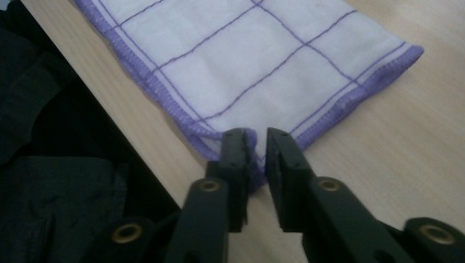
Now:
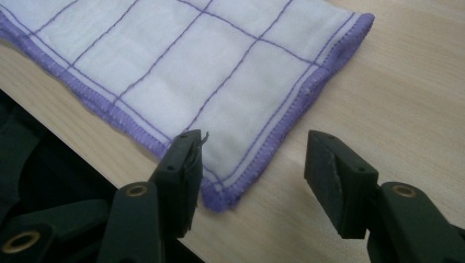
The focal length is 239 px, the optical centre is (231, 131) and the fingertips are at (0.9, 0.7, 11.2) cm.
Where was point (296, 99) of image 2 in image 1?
[330, 111]
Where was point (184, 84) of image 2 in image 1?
[225, 71]
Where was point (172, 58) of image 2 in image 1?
[218, 43]
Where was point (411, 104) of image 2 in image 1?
[438, 143]
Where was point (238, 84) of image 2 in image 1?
[277, 84]
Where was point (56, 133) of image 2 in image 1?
[90, 87]
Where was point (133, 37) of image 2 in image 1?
[184, 13]
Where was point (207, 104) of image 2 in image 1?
[244, 95]
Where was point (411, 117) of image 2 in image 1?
[435, 156]
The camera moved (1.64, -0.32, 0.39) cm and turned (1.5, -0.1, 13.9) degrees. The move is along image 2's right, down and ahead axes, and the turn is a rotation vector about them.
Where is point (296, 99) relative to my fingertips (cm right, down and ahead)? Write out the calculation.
Match in image 1: (330, 111)
Lens distortion: small
Without the rotation = (330, 111) rotated by (-1.5, 0.1, -13.9) degrees = (323, 94)
Disparity in x = 323 - 296 = 27 px
Pixels from centre = 323 - 231 = 92 px
Depth = (focal length · move right - pixels from centre · move ahead) / disparity = (239 · 1.64 - 92 · 0.39) / 27 = (391.96 - 35.88) / 27 = 356.08 / 27 = 13.2 cm
Right of the camera = (x - centre x) · depth / focal length = (296 - 231) · 13.2 / 239 = 3.6 cm
Down from the camera = (y - centre y) · depth / focal length = (99 - 131) · 13.2 / 239 = -1.8 cm
From the fingertips = (right, down, depth) - fingertips = (3.6, -1.8, 13.2) - (0.9, 0.7, 11.2) = (2.7, -2.5, 2.0) cm
If I closed now, would that point be between the fingertips? no
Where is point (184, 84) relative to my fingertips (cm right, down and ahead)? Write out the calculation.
Match in image 1: (225, 71)
Lens distortion: small
Without the rotation = (225, 71) rotated by (-1.5, 0.1, -13.9) degrees = (212, 81)
Disparity in x = 212 - 184 = 28 px
Pixels from centre = 212 - 231 = -19 px
Depth = (focal length · move right - pixels from centre · move ahead) / disparity = (239 · 1.64 - (-19) · 0.39) / 28 = (391.96 - (-7.41)) / 28 = 399.37 / 28 = 14.3 cm
Right of the camera = (x - centre x) · depth / focal length = (184 - 231) · 14.3 / 239 = -2.8 cm
Down from the camera = (y - centre y) · depth / focal length = (84 - 131) · 14.3 / 239 = -2.8 cm
From the fingertips = (right, down, depth) - fingertips = (-2.8, -2.8, 14.3) - (0.9, 0.7, 11.2) = (-3.7, -3.5, 3.1) cm
If I closed now, would that point be between the fingertips? no
